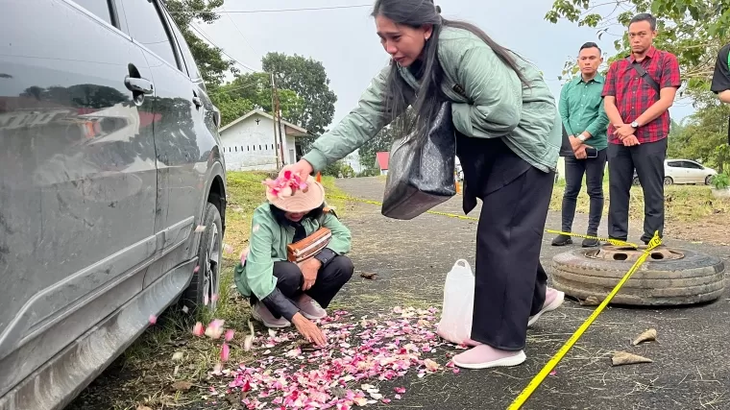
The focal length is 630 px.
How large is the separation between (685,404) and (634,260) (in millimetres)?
1646

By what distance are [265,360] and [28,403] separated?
1.62 meters

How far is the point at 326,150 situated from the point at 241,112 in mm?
50886

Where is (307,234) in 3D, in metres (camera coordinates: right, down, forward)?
(-0.34, 0.17, 3.68)

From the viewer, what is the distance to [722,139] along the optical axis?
133 feet

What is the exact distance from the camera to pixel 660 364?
277 cm

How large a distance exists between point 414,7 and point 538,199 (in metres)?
1.00

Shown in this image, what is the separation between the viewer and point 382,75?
2938 millimetres

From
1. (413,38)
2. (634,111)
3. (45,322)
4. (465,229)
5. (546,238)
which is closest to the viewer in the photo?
(45,322)

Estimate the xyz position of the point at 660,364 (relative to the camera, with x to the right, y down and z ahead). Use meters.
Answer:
(1.31, 0.71, 2.77)

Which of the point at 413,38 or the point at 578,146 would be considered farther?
the point at 578,146

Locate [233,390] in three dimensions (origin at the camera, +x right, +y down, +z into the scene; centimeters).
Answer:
(-56, 79, 266)

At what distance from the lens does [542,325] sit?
11.6 feet

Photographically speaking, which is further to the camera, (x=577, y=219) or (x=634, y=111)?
(x=577, y=219)

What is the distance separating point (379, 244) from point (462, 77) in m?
4.79

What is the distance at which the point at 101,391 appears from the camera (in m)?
2.61

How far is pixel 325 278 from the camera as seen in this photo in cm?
361

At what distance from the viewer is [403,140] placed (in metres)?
2.77

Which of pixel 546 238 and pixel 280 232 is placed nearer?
pixel 280 232

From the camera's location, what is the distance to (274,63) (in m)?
79.6

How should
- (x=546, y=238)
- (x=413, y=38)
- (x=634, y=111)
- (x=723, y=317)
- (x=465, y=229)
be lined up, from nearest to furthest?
(x=413, y=38), (x=723, y=317), (x=634, y=111), (x=546, y=238), (x=465, y=229)

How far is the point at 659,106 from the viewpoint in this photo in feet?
16.2

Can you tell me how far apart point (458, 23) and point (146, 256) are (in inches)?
62.0
